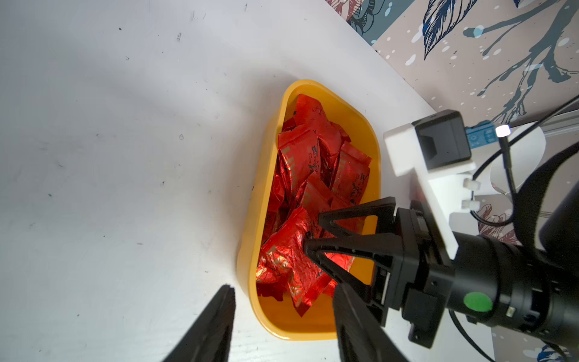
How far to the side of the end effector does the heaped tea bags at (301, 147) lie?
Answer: right: 1.4 cm
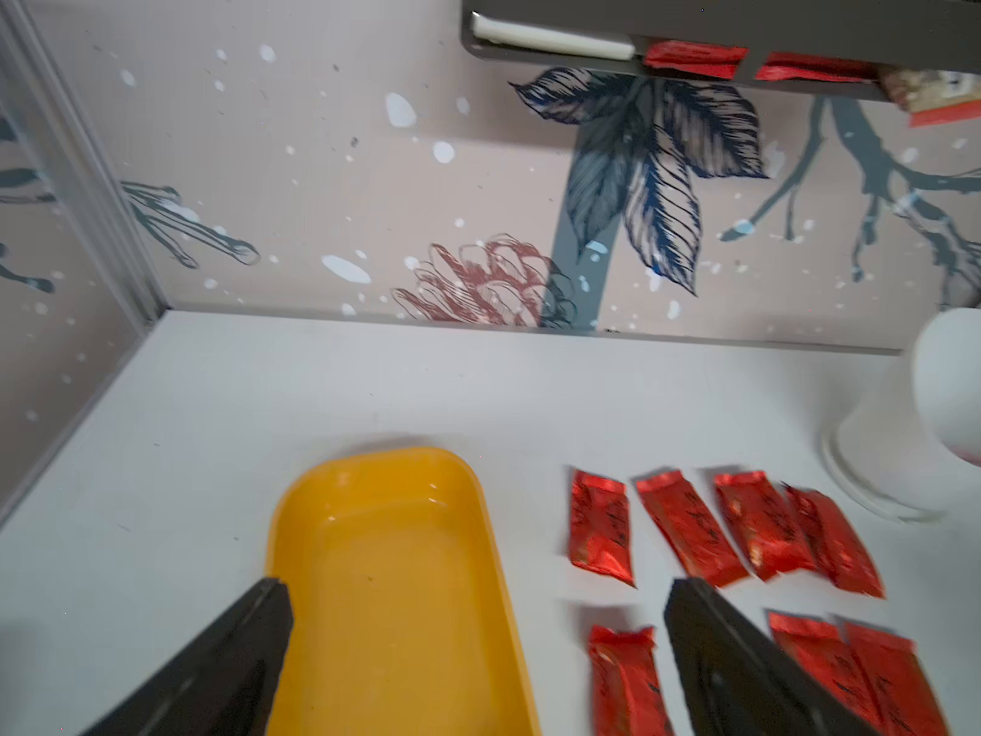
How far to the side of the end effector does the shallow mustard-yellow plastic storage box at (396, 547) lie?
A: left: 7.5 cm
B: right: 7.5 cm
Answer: A
